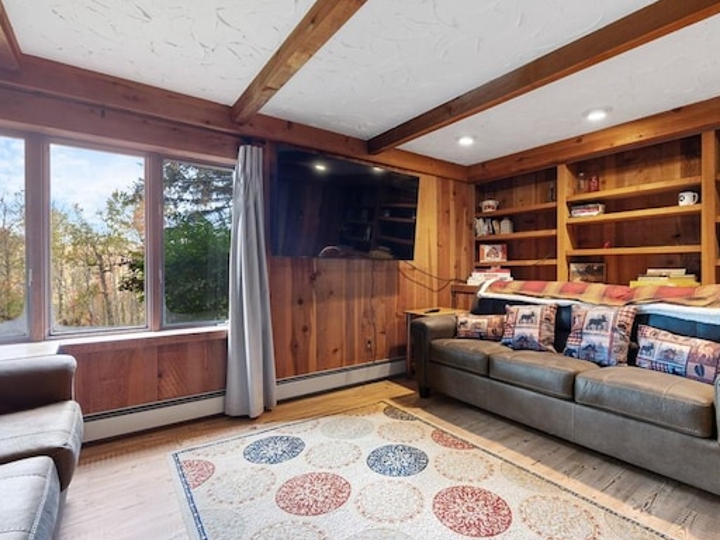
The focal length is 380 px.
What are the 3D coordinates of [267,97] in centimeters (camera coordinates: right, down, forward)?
(-56, -107, 241)

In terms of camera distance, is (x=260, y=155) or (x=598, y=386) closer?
(x=598, y=386)

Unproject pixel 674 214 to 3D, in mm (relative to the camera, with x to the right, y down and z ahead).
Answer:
(2486, -440, 2862)

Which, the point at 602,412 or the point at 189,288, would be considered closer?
the point at 602,412

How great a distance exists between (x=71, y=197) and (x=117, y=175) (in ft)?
1.03

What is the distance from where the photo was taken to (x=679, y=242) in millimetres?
3000

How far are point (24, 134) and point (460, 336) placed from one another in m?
3.35

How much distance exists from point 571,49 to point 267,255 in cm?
243

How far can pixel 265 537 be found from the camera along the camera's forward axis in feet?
5.30

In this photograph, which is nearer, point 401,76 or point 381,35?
point 381,35

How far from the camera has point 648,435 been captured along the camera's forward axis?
1.86 metres

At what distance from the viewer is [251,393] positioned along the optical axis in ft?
9.33

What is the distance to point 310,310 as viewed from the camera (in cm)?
338

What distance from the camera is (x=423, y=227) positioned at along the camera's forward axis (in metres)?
4.09

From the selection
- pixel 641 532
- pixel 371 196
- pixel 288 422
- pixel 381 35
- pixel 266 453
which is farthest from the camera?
pixel 371 196

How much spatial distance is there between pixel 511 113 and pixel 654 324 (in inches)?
71.2

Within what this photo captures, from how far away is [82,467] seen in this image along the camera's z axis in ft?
7.34

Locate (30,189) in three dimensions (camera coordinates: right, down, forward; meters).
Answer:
(-2.05, -0.50, 2.51)

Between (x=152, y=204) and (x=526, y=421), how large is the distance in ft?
9.91

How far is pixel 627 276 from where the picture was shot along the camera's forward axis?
11.0 feet

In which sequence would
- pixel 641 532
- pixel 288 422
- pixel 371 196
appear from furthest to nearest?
1. pixel 371 196
2. pixel 288 422
3. pixel 641 532

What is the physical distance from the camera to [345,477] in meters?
2.03

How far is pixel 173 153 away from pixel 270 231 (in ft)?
2.86
